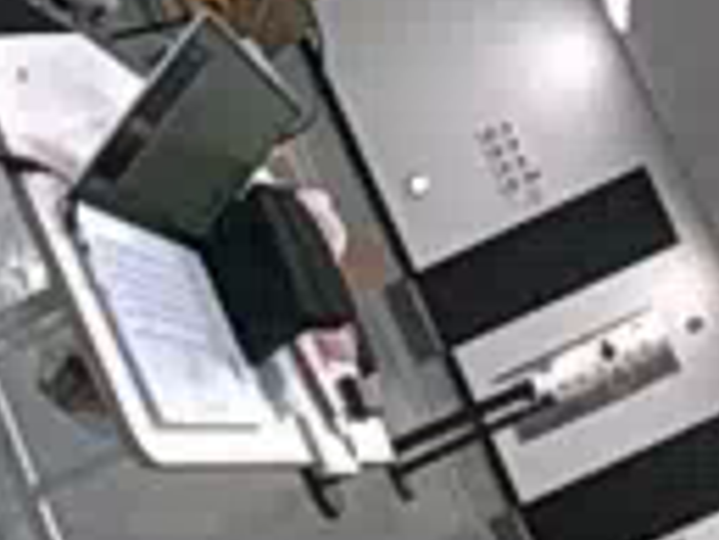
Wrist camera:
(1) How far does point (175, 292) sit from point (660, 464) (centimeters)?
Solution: About 844.9 centimeters
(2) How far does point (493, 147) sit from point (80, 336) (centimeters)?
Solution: About 805.6 centimeters
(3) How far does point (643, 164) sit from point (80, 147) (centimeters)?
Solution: About 799.9 centimeters
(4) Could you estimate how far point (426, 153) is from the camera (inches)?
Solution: About 357.2 inches
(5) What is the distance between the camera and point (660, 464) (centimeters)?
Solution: About 930.2 centimeters
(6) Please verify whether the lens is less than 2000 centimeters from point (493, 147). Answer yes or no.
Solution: Yes
